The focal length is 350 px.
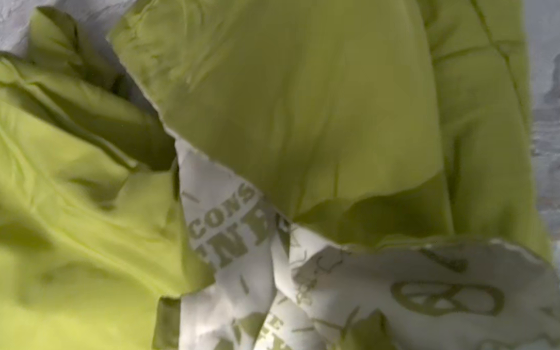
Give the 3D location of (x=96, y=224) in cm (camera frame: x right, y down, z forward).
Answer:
(-8.8, 2.2, 15.2)

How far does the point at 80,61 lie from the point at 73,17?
1.71 inches

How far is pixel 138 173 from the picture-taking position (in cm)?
15.6

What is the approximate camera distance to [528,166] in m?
0.15

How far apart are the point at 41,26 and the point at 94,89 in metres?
0.05

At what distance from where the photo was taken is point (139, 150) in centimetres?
17.1

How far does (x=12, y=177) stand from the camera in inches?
6.60

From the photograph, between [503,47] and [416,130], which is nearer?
[416,130]

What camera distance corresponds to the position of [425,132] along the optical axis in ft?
0.43

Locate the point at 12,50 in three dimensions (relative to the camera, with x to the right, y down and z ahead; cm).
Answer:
(-20.6, -9.1, 23.4)

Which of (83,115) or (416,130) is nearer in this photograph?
(416,130)

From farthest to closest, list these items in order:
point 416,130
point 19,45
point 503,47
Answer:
point 19,45 → point 503,47 → point 416,130

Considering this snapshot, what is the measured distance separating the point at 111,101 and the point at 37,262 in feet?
0.30

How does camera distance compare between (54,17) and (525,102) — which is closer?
(525,102)

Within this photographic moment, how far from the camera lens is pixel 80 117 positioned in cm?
16.8

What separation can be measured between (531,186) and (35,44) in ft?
0.79

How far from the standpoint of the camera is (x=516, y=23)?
15.4 centimetres

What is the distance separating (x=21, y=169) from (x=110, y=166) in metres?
0.06

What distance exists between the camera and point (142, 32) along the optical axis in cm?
15.8

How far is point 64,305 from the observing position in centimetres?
15.9

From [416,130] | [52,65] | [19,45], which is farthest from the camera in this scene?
[19,45]

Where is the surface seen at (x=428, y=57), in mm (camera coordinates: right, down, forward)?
(51, -40, 140)
